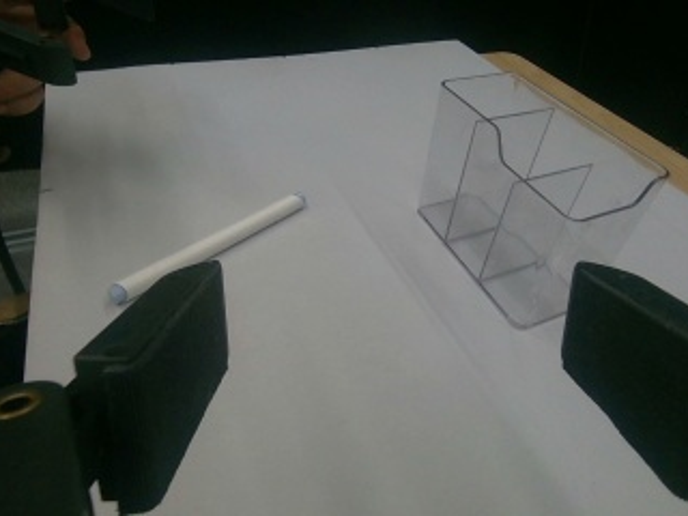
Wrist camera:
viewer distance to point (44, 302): 10.7 inches
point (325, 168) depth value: 15.6 inches
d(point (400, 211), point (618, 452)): 8.2 inches
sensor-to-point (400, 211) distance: 14.2 inches
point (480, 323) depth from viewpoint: 11.2 inches
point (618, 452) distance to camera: 9.1 inches
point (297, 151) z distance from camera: 16.2 inches
